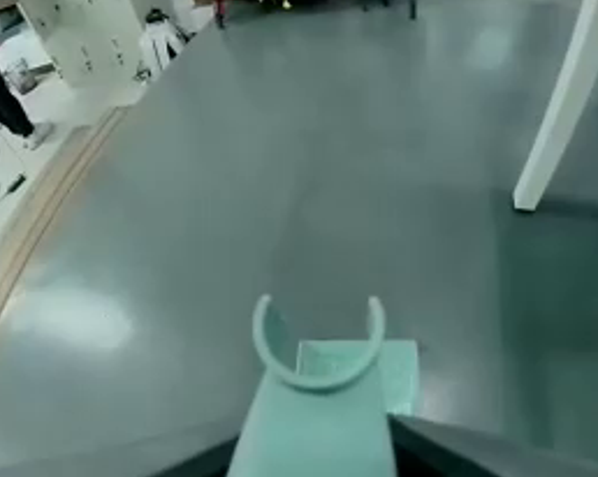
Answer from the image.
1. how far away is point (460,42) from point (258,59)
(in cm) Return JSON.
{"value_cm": 87.2}
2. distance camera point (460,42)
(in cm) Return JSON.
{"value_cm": 128.0}
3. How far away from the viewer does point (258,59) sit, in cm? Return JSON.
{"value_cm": 143.1}
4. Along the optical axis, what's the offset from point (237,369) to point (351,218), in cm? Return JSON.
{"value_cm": 15.3}
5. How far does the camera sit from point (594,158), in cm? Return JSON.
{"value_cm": 83.7}
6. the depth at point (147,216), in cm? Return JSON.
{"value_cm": 102.2}
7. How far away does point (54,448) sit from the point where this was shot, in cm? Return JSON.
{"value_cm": 68.7}
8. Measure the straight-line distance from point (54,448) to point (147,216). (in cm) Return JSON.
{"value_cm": 66.8}
